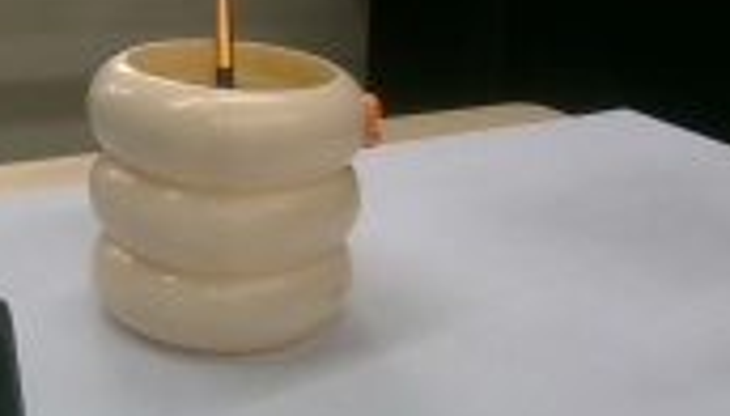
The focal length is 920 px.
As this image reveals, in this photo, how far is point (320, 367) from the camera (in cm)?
34.1

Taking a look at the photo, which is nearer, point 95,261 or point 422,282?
point 95,261

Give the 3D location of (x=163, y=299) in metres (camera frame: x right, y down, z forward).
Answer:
(-0.072, 0.033, 0.329)

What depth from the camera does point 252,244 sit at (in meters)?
0.32

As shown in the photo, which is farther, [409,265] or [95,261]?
[409,265]

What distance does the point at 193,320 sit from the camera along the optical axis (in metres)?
0.33

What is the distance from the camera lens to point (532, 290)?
422 mm

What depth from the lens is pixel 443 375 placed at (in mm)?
345

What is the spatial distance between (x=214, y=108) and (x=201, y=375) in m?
0.10

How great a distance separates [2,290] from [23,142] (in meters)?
1.33

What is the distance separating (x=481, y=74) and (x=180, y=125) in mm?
1415

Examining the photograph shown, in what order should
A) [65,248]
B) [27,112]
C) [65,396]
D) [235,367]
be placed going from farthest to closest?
1. [27,112]
2. [65,248]
3. [235,367]
4. [65,396]

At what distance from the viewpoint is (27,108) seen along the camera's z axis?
5.231 ft

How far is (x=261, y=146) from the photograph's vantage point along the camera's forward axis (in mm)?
308

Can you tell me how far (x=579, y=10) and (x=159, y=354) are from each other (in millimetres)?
1377

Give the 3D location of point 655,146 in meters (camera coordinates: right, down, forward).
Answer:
(0.209, -0.044, 0.665)

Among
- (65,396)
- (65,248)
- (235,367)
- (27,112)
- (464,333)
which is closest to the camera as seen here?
(65,396)

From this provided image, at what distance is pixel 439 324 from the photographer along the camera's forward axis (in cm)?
38.1

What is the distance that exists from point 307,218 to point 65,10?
4.543 ft

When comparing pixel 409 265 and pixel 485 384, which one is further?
pixel 409 265

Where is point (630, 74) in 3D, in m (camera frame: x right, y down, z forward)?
(0.431, -0.215, 1.509)

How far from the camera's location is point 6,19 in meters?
1.52

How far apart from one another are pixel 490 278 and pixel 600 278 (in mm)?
56
